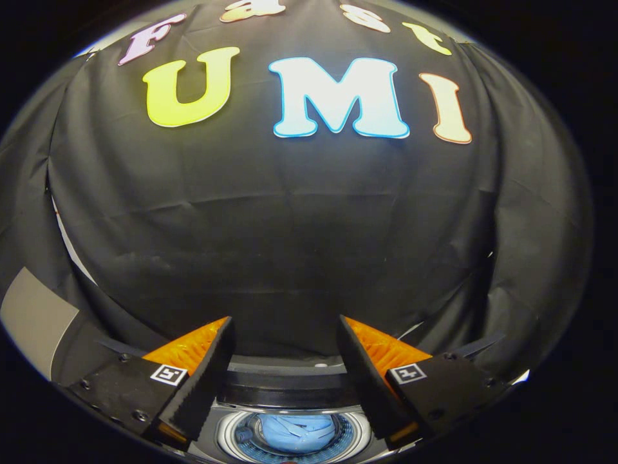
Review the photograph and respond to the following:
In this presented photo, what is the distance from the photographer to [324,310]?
29.64 inches

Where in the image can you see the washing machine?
[293, 394]

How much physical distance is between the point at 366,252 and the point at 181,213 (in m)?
0.598

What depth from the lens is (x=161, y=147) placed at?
44.9 centimetres

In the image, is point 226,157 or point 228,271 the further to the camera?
point 228,271

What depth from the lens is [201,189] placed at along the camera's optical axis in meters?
0.533

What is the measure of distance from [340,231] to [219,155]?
421mm

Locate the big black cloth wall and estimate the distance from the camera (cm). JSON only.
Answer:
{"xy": [284, 245], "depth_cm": 62.1}

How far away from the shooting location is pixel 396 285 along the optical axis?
28.00 inches

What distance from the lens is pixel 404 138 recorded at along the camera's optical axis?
460 millimetres

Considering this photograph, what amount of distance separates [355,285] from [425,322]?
1.902 ft

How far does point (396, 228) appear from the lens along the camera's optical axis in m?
0.591

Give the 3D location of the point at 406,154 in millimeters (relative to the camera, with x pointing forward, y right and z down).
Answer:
(483, 270, -239)

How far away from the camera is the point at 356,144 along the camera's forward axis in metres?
0.478

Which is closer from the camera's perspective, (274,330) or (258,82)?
(258,82)

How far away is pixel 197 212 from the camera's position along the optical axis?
22.16 inches

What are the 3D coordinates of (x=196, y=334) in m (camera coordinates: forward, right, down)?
(0.107, -0.073, 0.079)

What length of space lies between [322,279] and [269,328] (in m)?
0.394
